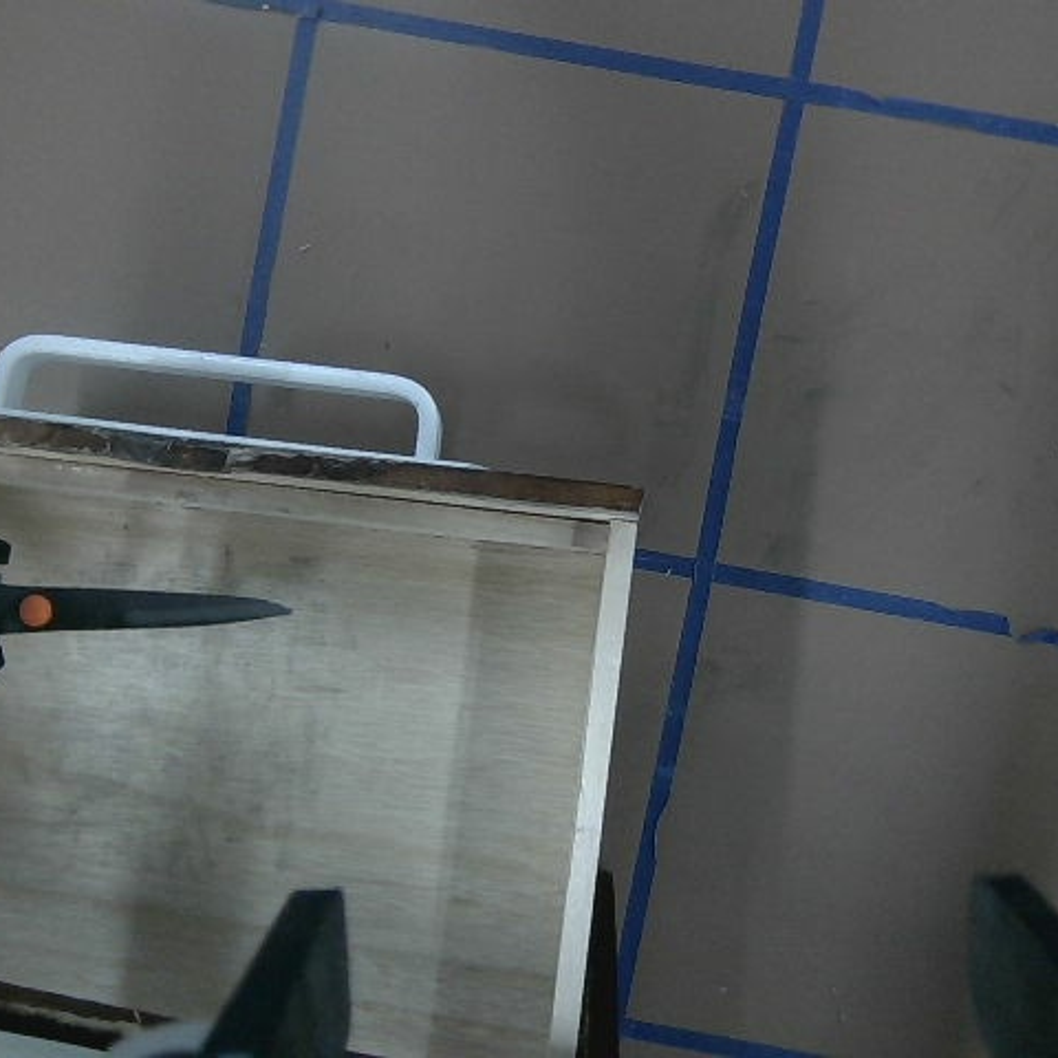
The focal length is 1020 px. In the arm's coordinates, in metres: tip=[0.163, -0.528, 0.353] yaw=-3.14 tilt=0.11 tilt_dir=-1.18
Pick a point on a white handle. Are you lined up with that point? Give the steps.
White handle: pixel (14, 364)
Where the gripper would land: (630, 648)
Error right in the image ~ -0.229 m
Error up in the image ~ 0.123 m
Image right, in the arm's axes = (cos(yaw), sin(yaw)) = (cos(-3.14), sin(-3.14)) = (-1.000, -0.002)
Image up, in the arm's axes = (-sin(yaw), cos(yaw)) = (0.002, -1.000)
Move = error right * image right + error up * image up = -0.229 * (-1.000, -0.002) + 0.123 * (0.002, -1.000) = (0.229, -0.123) m
New position = tip + move = (0.163, -0.528) + (0.229, -0.123) = (0.392, -0.651) m
Distance to move = sqrt(0.229**2 + (-0.123)**2) = 0.260 m
Lined up (within 0.02 m)? 0.260 >= 0.02, so no
